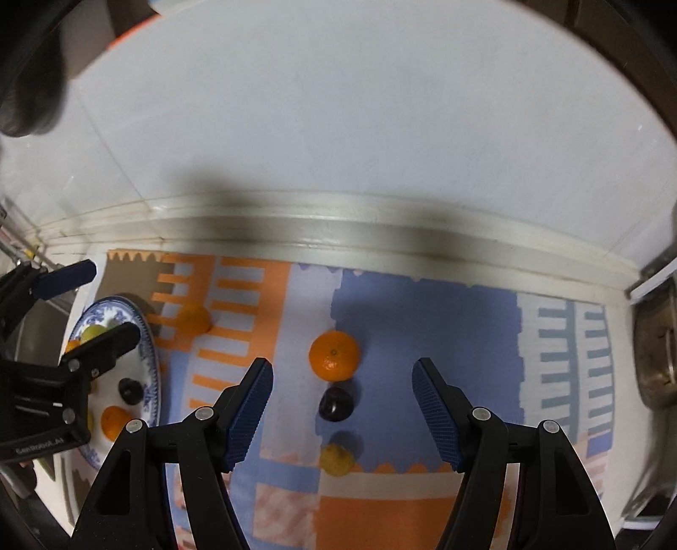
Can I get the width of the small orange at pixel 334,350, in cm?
3.8 centimeters.

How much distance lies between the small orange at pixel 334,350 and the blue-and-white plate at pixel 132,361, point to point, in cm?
22.0 centimeters.

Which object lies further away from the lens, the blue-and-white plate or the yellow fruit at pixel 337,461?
The blue-and-white plate.

